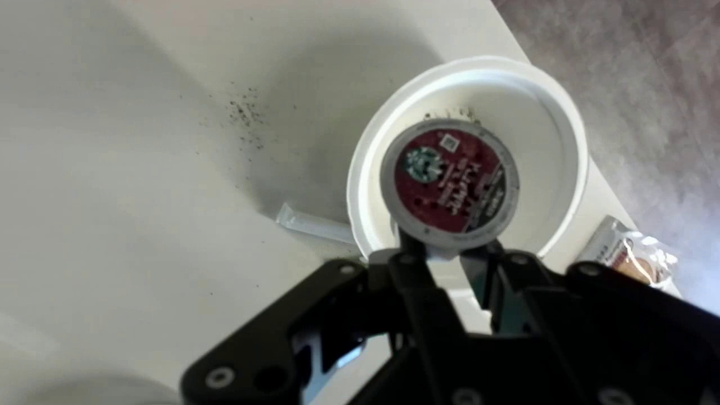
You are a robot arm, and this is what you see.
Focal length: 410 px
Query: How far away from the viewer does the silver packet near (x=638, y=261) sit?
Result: It's about 35.3 centimeters away.
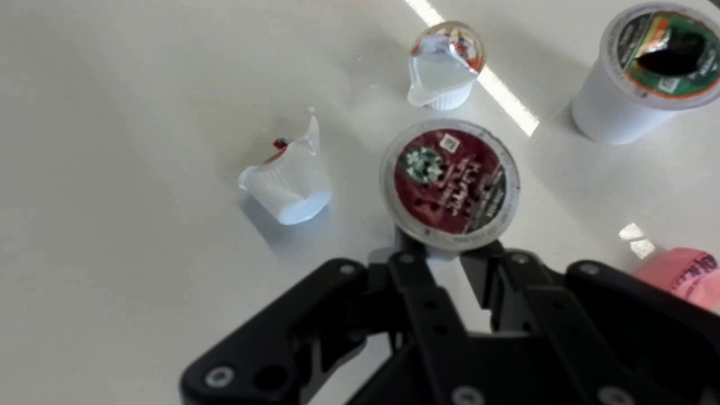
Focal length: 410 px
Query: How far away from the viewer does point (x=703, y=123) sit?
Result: It's about 20.1 centimeters away.
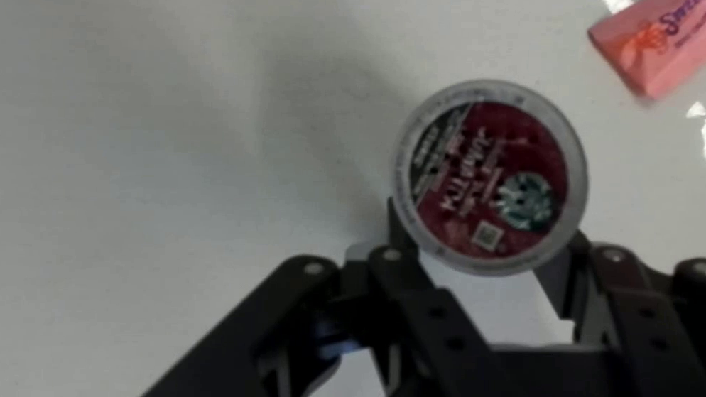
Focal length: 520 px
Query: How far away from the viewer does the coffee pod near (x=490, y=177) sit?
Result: It's about 12.5 centimeters away.
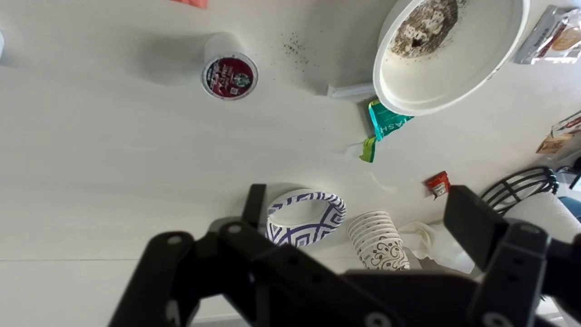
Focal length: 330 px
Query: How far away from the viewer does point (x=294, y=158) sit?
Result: It's about 46.0 centimeters away.
